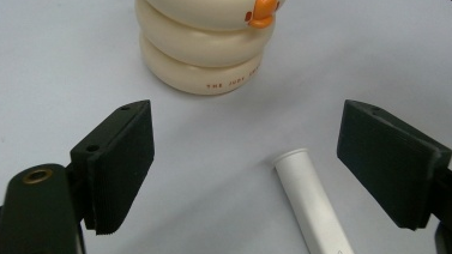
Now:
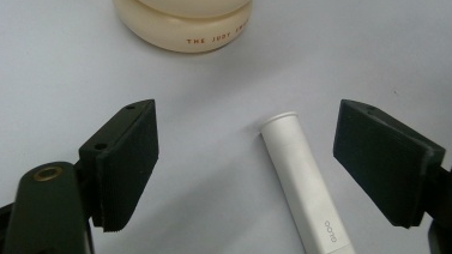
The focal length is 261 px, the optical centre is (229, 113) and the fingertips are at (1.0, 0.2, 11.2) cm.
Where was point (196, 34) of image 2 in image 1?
[214, 79]
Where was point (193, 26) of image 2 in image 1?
[211, 73]
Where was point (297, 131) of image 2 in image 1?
[309, 166]
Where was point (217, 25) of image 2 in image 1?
[232, 71]
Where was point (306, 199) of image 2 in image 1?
[316, 224]
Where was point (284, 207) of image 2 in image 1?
[299, 237]
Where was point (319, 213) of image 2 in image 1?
[331, 242]
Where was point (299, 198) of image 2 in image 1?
[310, 225]
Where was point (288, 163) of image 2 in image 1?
[300, 194]
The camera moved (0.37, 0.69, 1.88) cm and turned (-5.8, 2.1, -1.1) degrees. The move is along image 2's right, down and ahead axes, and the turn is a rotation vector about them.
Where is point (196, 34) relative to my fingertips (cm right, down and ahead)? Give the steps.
Same point in image 1: (214, 79)
Lens distortion: small
With the camera's turn undone = (214, 79) rotated by (5.8, -2.1, 1.1) degrees = (205, 51)
Disparity in y = 51 − 34 = 17 px
Pixels from centre = 51 − 113 = -62 px
Depth = (focal length × move down − pixels from centre × move ahead) ÷ disparity = (261 × 0.69 − (-62) × 1.88) ÷ 17 = (180.09 − (-116.56)) ÷ 17 = 296.65 ÷ 17 = 17.4 cm
Right of the camera = (x − centre x) × depth ÷ focal length = (196 − 229) × 17.4 ÷ 261 = -2.2 cm
Down from the camera = (y − centre y) × depth ÷ focal length = (34 − 113) × 17.4 ÷ 261 = -5.3 cm
From the fingertips = (right, down, depth) − fingertips = (-2.2, -5.3, 17.4) − (1.0, 0.2, 11.2) = (-3.2, -5.5, 6.2) cm
Is that point where the fingertips would close? no
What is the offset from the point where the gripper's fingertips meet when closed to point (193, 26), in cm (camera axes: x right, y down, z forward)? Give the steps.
Same point in image 1: (211, 73)
Lens distortion: small
With the camera's turn undone = (211, 73) rotated by (5.8, -2.1, 1.1) degrees = (202, 45)
Disparity in y = 45 − 26 = 19 px
Pixels from centre = 45 − 113 = -68 px
Depth = (focal length × move down − pixels from centre × move ahead) ÷ disparity = (261 × 0.69 − (-68) × 1.88) ÷ 19 = (180.09 − (-127.84)) ÷ 19 = 307.93 ÷ 19 = 16.2 cm
Right of the camera = (x − centre x) × depth ÷ focal length = (193 − 229) × 16.2 ÷ 261 = -2.2 cm
Down from the camera = (y − centre y) × depth ÷ focal length = (26 − 113) × 16.2 ÷ 261 = -5.4 cm
From the fingertips = (right, down, depth) − fingertips = (-2.2, -5.4, 16.2) − (1.0, 0.2, 11.2) = (-3.2, -5.6, 5.0) cm
Is that point where the fingertips would close? no
